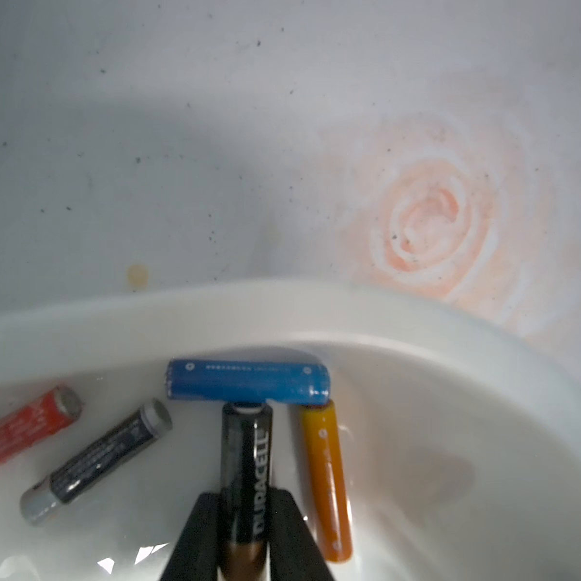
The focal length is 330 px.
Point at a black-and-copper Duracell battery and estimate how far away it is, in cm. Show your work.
Location: (245, 420)
Endpoints: (220, 491), (268, 493)
Size in the image = sqrt((268 - 220)^2 + (493 - 491)^2) = 48 px
Actual size ≈ 1.2 cm
Distance = focal length * actual size / size in the image = 330 * 1.2 / 48 = 8.2 cm
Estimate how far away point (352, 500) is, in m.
0.097
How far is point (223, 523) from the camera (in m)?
0.081
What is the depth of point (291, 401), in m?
0.085
